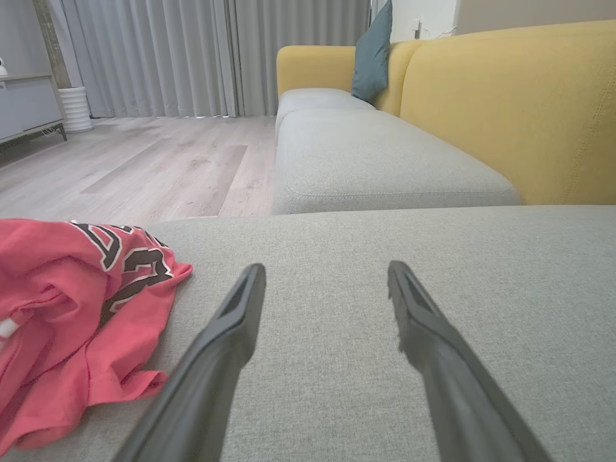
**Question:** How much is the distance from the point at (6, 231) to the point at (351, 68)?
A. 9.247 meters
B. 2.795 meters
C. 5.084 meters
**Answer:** B. 2.795 meters

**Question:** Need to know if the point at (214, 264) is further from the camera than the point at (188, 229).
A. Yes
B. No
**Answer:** B. No

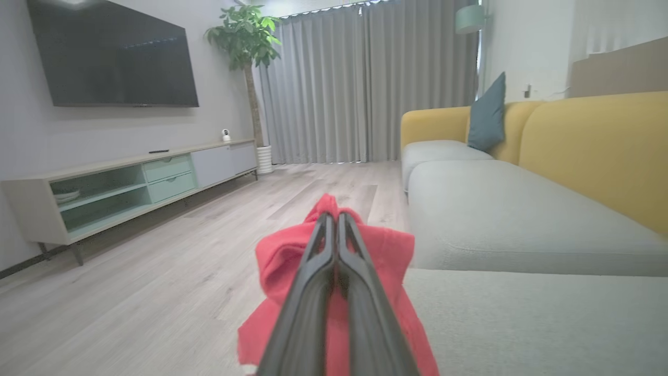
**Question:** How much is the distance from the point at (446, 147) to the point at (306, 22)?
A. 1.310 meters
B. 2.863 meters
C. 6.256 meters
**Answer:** B. 2.863 meters

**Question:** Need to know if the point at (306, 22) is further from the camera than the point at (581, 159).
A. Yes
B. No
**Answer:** A. Yes

